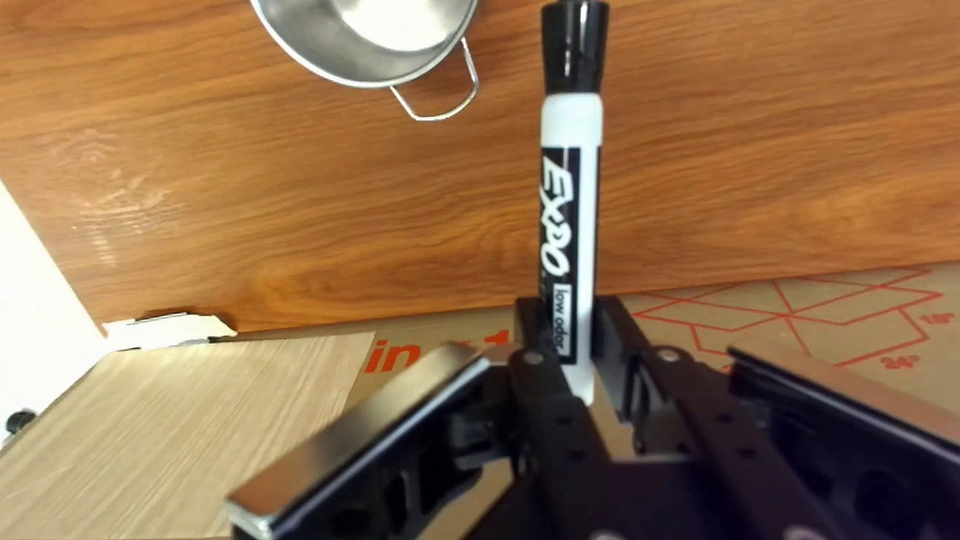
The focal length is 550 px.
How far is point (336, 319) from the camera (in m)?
0.374
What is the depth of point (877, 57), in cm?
26.9
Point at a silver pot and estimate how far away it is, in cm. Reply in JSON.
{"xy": [368, 42], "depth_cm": 26.7}
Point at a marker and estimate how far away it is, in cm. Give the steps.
Pixel: (574, 287)
Opposite edges: (540, 201), (597, 202)
Apparent size = sqrt((597 - 540)**2 + (202 - 201)**2) = 57 px
Real size ~ 1.6 cm
Depth = focal length * real size / apparent size = 550 * 1.6 / 57 = 15.4 cm
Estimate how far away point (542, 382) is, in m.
0.116
